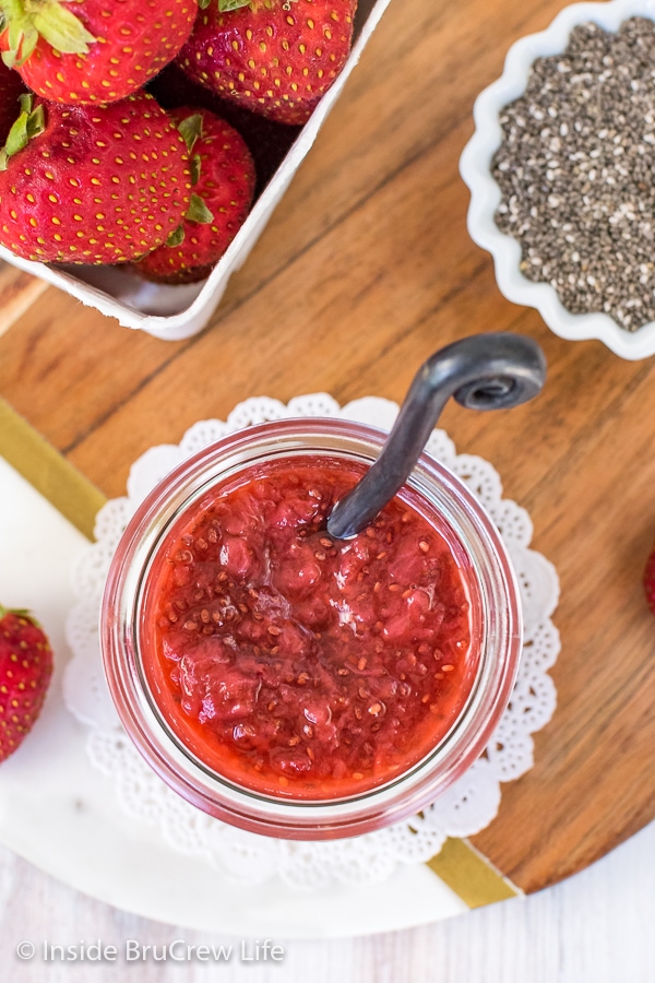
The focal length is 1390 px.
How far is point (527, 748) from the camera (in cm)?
31.7
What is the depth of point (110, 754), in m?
0.320
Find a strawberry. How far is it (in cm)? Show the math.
Pixel: (207, 199)
Edge pixels: (183, 282), (225, 122)
Apparent size = sqrt((225 - 183)^2 + (282 - 122)^2) = 165 px
Real size ≈ 3.5 cm
Distance from the camera = focal length * real size / apparent size = 1390 * 3.5 / 165 = 29.5 cm
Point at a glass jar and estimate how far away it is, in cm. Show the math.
Pixel: (137, 631)
Edge pixels: (104, 615), (520, 651)
Apparent size = sqrt((520 - 104)^2 + (651 - 615)^2) = 418 px
Real size ≈ 8.9 cm
Distance from the camera = focal length * real size / apparent size = 1390 * 8.9 / 418 = 29.6 cm
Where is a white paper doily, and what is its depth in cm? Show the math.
Pixel: (338, 852)
Edge pixels: (63, 686), (548, 677)
Apparent size = sqrt((548 - 63)^2 + (686 - 677)^2) = 485 px
Real size ≈ 11.1 cm
Distance from the camera = focal length * real size / apparent size = 1390 * 11.1 / 485 = 31.8 cm
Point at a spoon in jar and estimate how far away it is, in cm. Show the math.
Pixel: (424, 404)
Edge pixels: (328, 524), (524, 336)
Apparent size = sqrt((524 - 328)^2 + (524 - 336)^2) = 272 px
Real size ≈ 4.4 cm
Distance from the camera = focal length * real size / apparent size = 1390 * 4.4 / 272 = 22.5 cm
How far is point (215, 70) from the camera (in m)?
0.275
